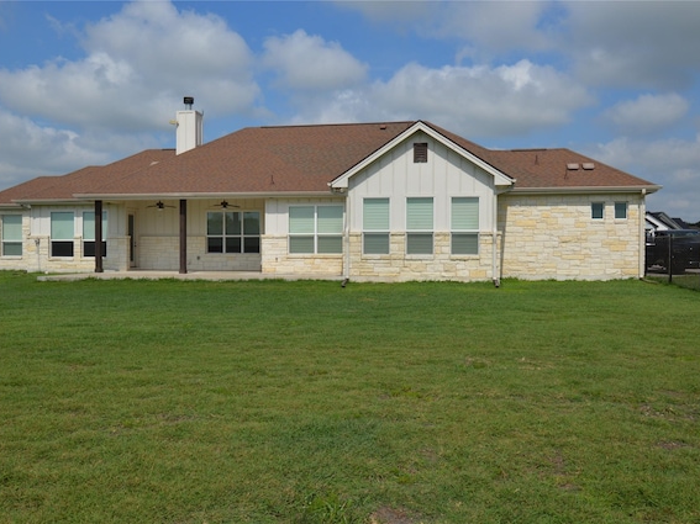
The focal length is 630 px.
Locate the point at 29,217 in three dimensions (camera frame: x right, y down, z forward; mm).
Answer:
(-13029, -1805, 25219)

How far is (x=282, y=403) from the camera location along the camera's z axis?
5.64 metres

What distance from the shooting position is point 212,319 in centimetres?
1128

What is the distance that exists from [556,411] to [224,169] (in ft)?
61.5

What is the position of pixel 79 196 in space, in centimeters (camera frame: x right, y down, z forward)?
(-937, -227, 2158)

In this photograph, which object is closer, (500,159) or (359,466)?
(359,466)

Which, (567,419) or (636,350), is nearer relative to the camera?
(567,419)

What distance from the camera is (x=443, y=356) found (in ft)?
25.8

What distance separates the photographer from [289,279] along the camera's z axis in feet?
62.8

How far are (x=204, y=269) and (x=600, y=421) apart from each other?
19147mm

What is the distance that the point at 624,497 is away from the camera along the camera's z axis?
151 inches

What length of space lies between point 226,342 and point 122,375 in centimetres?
234

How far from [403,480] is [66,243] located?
22920 millimetres

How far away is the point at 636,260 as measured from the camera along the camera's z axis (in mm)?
20383

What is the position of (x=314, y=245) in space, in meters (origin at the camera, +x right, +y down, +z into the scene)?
(-1.19, -0.53, 20.78)

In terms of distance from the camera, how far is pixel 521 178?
20.9 metres

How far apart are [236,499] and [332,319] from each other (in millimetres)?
7723

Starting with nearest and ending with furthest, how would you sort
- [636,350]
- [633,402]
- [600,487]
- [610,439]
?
1. [600,487]
2. [610,439]
3. [633,402]
4. [636,350]

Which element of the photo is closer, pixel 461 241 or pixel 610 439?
pixel 610 439

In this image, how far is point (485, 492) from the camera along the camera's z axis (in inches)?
151

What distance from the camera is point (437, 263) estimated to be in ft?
63.8

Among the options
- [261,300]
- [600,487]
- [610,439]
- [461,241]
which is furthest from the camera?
[461,241]

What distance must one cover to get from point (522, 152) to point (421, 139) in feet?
21.2
